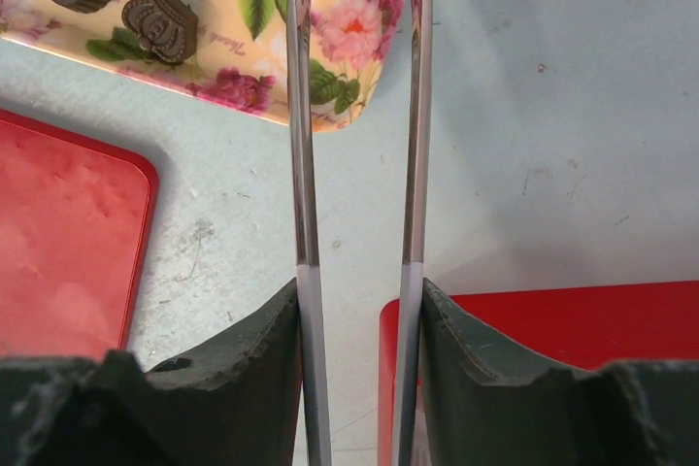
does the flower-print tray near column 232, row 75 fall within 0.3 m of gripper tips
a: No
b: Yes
b
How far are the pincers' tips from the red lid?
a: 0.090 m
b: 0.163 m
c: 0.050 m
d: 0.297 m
b
